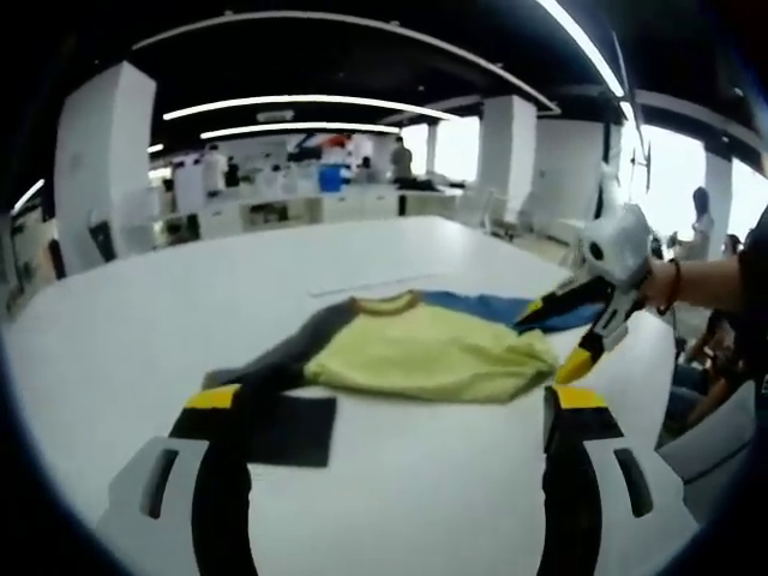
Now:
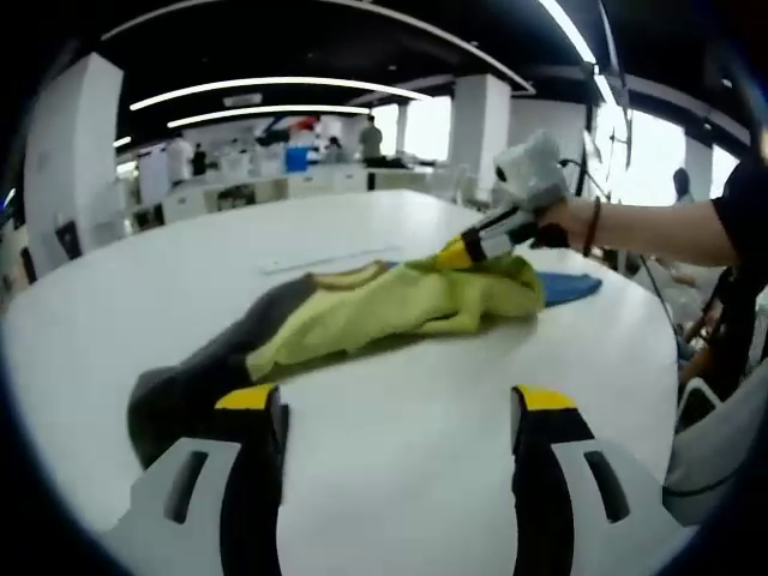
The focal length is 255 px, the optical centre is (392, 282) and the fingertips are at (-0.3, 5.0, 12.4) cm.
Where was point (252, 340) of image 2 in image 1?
[307, 353]
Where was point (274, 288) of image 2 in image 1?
[322, 310]
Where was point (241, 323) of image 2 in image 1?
[296, 339]
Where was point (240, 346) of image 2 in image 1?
[298, 357]
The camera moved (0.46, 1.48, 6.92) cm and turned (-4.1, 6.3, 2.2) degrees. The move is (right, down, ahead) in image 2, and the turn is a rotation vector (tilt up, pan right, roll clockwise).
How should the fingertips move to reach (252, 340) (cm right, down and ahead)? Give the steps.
In image 1: (307, 353)
Lens distortion: too large to triangulate
Depth ≈ 22.8 cm
Right of the camera ≈ -14.4 cm
Down from the camera ≈ 6.0 cm
Offset = (right, down, depth) − fingertips = (-14.4, 6.0, 22.8) − (-0.3, 5.0, 12.4) = (-14.1, 1.0, 10.4) cm
Between the fingers? no
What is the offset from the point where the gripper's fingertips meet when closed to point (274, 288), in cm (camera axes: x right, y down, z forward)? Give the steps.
In image 1: (322, 310)
Lens distortion: too large to triangulate
Depth ≈ 32.1 cm
Right of the camera ≈ -16.2 cm
Down from the camera ≈ 0.9 cm
Offset = (right, down, depth) − fingertips = (-16.2, 0.9, 32.1) − (-0.3, 5.0, 12.4) = (-15.9, -4.1, 19.7) cm
Between the fingers? no
